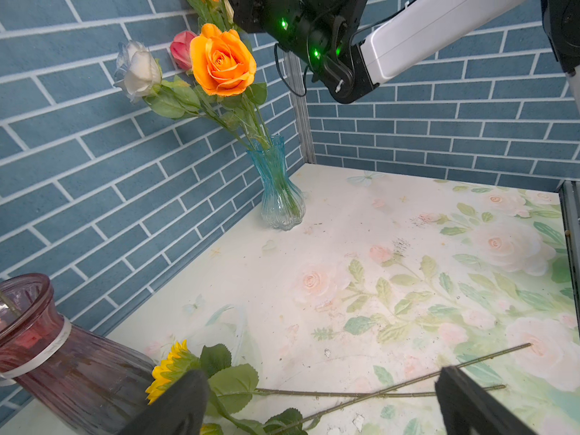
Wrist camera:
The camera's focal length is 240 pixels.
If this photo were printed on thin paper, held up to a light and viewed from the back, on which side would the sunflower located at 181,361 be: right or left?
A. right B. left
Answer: A.
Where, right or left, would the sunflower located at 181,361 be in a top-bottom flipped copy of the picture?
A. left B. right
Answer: A.
